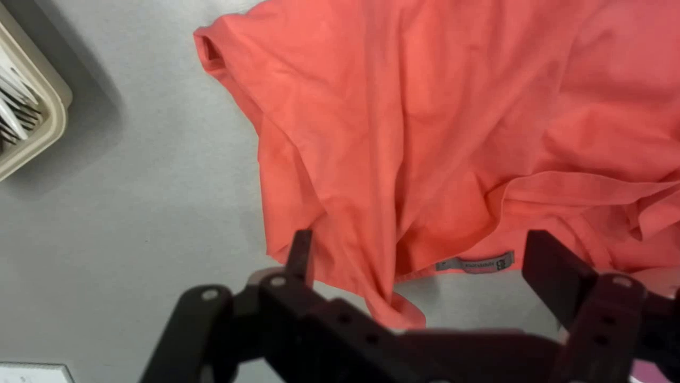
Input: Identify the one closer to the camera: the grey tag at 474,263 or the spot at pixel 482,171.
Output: the spot at pixel 482,171
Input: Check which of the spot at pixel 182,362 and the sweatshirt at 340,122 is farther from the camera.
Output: the sweatshirt at 340,122
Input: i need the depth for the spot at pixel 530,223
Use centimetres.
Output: approximately 30.5 cm
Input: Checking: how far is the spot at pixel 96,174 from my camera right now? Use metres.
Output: approximately 0.347 m
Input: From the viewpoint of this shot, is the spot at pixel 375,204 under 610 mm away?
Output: yep
